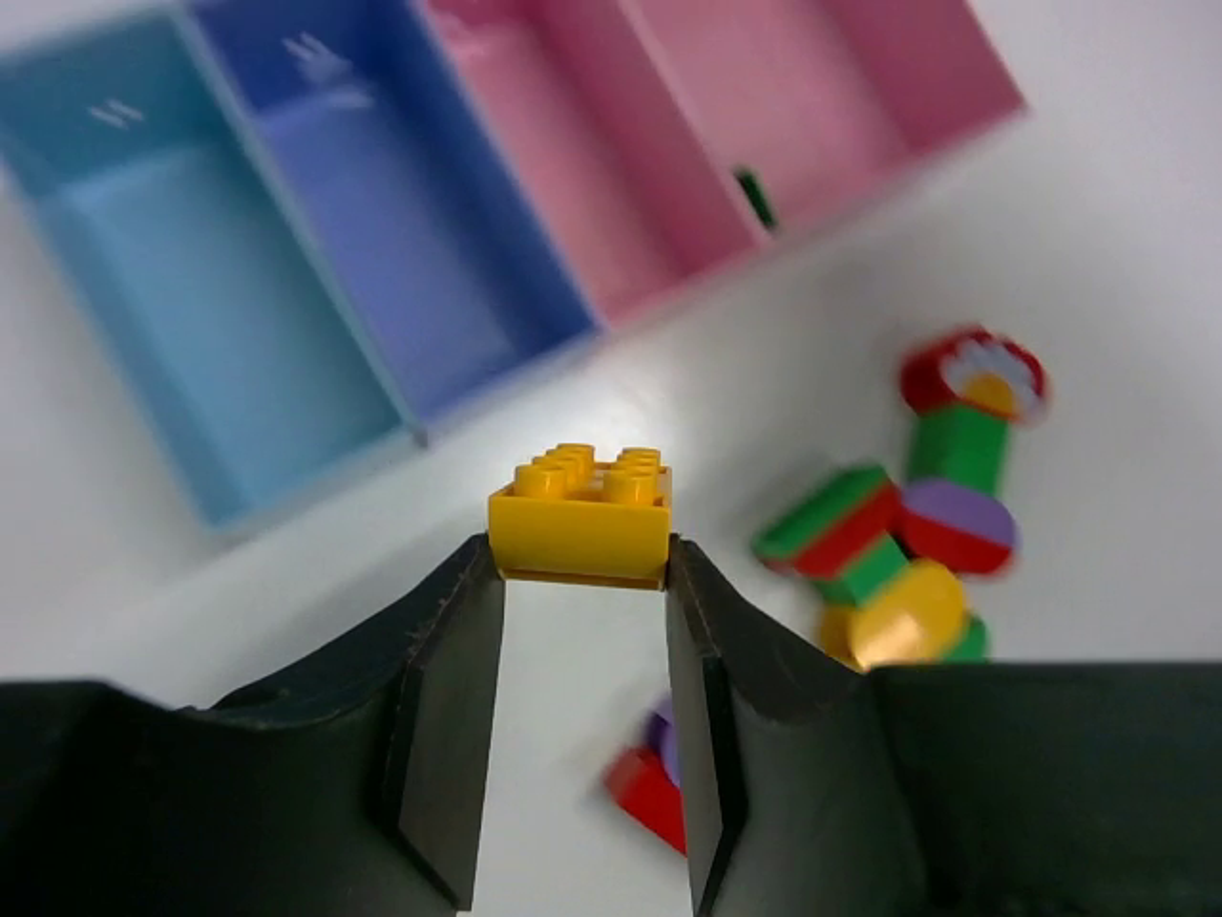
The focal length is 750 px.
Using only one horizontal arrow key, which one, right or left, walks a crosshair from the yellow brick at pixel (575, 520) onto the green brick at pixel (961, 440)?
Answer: Right
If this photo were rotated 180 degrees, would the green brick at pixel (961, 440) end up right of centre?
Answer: No
